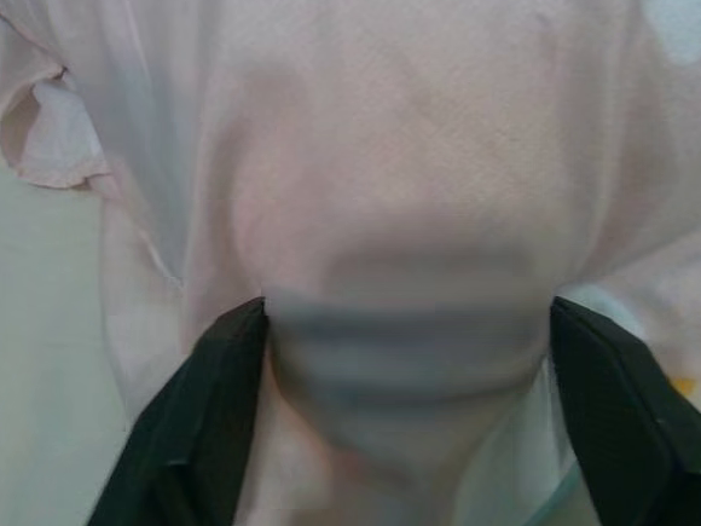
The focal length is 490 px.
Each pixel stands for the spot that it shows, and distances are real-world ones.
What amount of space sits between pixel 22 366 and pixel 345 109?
0.153m

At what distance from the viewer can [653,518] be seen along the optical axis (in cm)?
6.8

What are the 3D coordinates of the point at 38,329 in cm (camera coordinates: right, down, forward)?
(-10.9, 2.3, 17.3)

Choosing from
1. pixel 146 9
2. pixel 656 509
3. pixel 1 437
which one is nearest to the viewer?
pixel 656 509

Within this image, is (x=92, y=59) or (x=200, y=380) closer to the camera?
(x=200, y=380)

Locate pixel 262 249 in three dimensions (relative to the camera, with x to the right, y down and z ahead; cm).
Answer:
(-1.7, -0.3, 9.3)

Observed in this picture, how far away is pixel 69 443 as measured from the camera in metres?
0.148

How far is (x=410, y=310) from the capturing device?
8.5 centimetres

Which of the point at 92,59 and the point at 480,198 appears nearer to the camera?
the point at 480,198

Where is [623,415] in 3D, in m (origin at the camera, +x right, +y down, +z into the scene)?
(0.042, 0.023, 0.075)

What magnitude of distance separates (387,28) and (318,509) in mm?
89

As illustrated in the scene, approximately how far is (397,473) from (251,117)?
0.240ft

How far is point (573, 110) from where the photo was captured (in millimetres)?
77

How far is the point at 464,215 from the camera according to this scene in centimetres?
7.9

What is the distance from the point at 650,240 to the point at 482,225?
0.039 metres

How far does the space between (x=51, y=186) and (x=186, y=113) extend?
0.459ft

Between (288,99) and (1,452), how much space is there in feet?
0.487

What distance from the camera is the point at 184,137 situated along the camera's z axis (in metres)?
0.098

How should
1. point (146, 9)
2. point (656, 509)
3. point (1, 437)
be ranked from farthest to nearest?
point (1, 437) > point (146, 9) > point (656, 509)

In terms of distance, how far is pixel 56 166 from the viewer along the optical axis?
0.190m

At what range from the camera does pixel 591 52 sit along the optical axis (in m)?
0.074

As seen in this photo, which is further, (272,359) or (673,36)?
(272,359)

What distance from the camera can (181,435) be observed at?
69 mm
